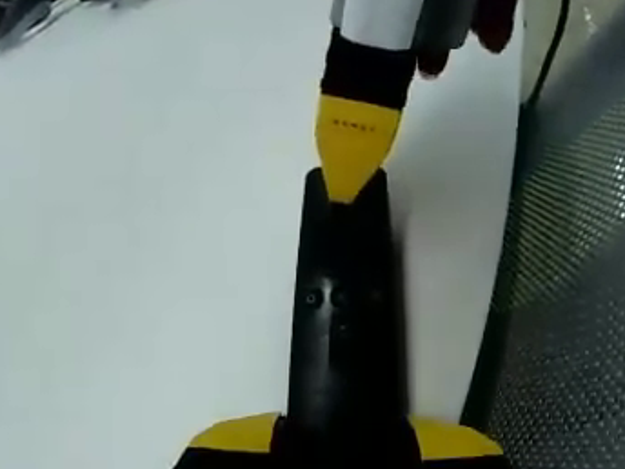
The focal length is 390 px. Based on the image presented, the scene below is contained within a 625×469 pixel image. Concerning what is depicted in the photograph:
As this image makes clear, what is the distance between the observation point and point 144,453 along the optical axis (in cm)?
12.2

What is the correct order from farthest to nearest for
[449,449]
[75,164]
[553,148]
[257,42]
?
[257,42] > [75,164] > [553,148] > [449,449]

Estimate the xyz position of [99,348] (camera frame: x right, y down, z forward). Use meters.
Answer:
(-0.097, 0.051, 0.148)

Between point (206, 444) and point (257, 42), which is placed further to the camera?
point (257, 42)

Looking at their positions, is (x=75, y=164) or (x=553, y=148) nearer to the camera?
(x=553, y=148)

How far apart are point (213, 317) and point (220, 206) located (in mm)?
58

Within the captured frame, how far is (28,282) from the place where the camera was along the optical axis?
0.561 ft

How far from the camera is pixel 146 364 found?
0.143m

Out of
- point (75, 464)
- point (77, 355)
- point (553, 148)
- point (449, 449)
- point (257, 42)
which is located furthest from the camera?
point (257, 42)

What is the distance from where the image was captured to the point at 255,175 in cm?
19.5

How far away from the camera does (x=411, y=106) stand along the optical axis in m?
0.217

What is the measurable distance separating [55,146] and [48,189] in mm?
47

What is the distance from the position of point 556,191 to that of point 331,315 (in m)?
0.125

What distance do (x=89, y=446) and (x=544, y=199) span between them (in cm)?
23.7

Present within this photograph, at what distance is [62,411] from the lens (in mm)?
131

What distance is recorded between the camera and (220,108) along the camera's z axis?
23.2 centimetres

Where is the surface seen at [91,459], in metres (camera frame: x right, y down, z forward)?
(-0.094, 0.092, 0.120)

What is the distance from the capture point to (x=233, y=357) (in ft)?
0.469

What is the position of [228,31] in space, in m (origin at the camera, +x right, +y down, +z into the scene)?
(-0.078, -0.176, 0.299)

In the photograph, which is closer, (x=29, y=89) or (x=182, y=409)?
(x=182, y=409)

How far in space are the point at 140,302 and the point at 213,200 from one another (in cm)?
6.2

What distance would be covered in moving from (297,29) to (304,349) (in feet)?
0.867

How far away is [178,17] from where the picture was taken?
33.7cm
